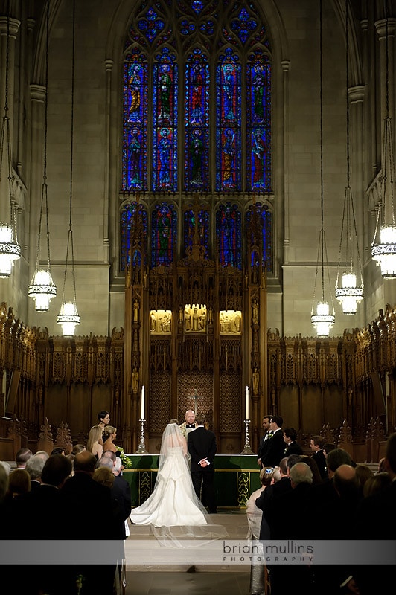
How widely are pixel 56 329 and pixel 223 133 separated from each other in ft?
24.2

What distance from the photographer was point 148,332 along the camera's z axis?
24.5 meters

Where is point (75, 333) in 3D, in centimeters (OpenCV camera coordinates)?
(-324, 96, 2584)

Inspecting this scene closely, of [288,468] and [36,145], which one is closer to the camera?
[288,468]

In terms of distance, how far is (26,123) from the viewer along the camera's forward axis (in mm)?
26594

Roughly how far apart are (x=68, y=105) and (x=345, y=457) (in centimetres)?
2141

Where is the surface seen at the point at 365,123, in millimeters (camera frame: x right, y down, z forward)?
(4559, -4762, 26609)

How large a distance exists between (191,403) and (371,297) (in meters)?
5.33

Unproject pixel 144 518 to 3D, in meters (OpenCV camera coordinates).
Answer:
(-0.85, 3.47, 15.34)

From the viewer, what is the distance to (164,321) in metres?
24.7

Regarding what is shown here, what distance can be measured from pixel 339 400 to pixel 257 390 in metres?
2.35

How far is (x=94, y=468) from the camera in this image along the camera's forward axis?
7.33m

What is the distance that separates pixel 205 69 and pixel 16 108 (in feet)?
19.3

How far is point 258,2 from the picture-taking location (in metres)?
28.0

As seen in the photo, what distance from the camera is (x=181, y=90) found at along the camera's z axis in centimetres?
2778

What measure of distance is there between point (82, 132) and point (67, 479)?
20654 millimetres

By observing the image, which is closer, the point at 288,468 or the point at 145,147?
the point at 288,468

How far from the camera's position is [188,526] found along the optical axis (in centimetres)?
1400

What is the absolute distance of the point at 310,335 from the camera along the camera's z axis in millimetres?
25859

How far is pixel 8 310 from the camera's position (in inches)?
864

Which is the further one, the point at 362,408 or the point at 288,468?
the point at 362,408
